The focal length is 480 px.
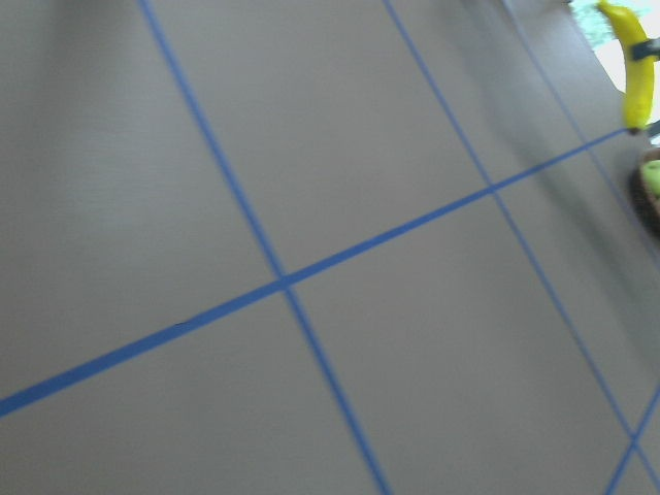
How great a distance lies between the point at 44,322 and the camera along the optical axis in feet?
1.033

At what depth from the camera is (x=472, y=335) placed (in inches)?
21.44

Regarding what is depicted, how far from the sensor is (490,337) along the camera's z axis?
0.560m

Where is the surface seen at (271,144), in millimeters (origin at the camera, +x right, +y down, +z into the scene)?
(-59, -107, 487)

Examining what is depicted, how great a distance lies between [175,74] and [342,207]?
208mm

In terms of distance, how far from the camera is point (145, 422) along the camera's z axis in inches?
12.79

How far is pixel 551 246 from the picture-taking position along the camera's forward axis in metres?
0.723

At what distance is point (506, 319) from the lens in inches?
23.31

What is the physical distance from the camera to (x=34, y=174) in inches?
13.69

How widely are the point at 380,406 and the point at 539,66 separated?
84.3 centimetres

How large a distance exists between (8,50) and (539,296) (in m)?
0.646

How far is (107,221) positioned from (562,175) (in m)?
0.755

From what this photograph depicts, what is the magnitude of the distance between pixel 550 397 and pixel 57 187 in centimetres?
56.7

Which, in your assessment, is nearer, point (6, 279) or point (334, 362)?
point (6, 279)

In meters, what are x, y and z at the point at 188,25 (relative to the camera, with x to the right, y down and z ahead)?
(-0.144, -0.229, 0.487)

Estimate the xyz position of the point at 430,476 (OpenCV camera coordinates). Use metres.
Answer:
(0.092, 0.208, 0.437)

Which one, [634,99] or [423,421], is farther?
[634,99]

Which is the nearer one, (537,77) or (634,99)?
(634,99)

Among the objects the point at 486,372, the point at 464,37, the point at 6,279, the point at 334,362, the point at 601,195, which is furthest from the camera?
the point at 601,195

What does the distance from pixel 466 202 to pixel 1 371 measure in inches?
21.20

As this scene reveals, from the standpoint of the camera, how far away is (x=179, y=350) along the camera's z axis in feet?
1.169

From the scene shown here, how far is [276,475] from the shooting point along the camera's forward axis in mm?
360

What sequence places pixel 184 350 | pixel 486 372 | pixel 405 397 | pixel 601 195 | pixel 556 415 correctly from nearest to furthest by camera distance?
pixel 184 350 < pixel 405 397 < pixel 486 372 < pixel 556 415 < pixel 601 195
